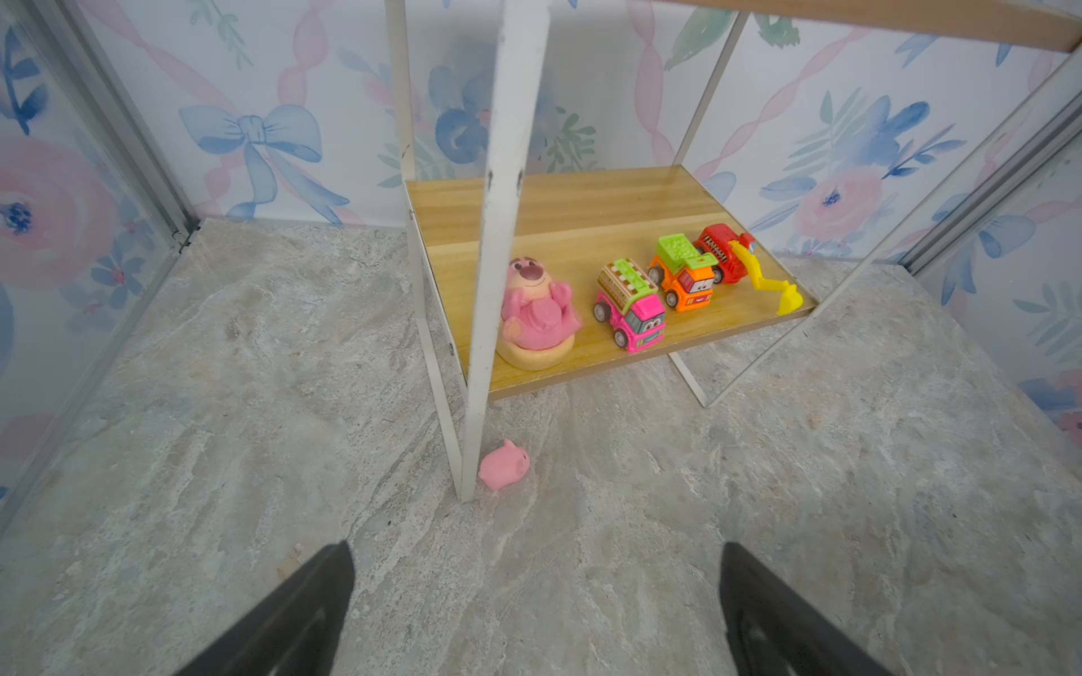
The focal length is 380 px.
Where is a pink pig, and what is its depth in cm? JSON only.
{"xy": [504, 465], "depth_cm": 32.8}
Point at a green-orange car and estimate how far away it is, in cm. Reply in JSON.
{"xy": [682, 276], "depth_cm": 26.0}
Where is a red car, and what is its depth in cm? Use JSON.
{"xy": [726, 252], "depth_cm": 28.6}
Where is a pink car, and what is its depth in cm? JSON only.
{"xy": [630, 311], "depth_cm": 22.9}
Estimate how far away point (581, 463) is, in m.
0.367
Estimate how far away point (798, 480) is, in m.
0.394
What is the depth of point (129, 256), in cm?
44.0
